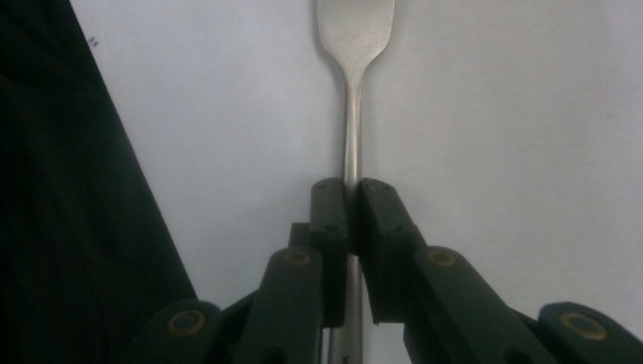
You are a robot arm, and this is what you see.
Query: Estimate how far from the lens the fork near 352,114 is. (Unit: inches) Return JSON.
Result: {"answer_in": 4.1}
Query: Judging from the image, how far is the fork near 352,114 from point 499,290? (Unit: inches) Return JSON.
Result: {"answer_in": 3.2}
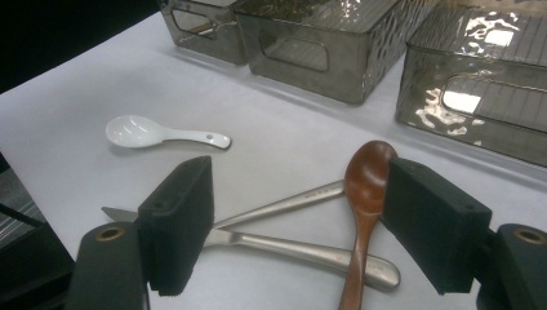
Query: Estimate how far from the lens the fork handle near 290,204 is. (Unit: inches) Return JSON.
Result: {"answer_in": 8.6}
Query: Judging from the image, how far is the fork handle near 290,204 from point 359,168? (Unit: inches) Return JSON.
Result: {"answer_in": 2.3}
